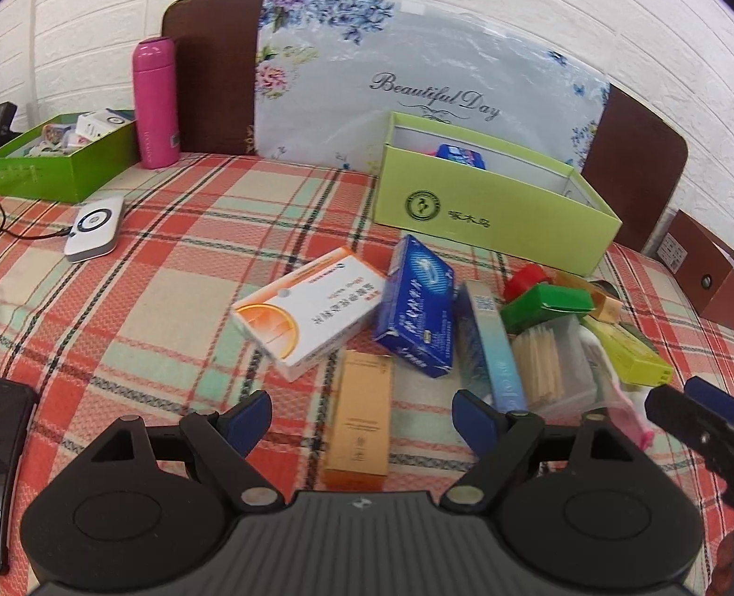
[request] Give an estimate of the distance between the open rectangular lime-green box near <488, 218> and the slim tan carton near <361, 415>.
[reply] 10 inches
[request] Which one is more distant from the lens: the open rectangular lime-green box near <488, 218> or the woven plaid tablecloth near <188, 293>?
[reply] the open rectangular lime-green box
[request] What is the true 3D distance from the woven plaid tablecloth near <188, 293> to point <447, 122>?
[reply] 15 inches
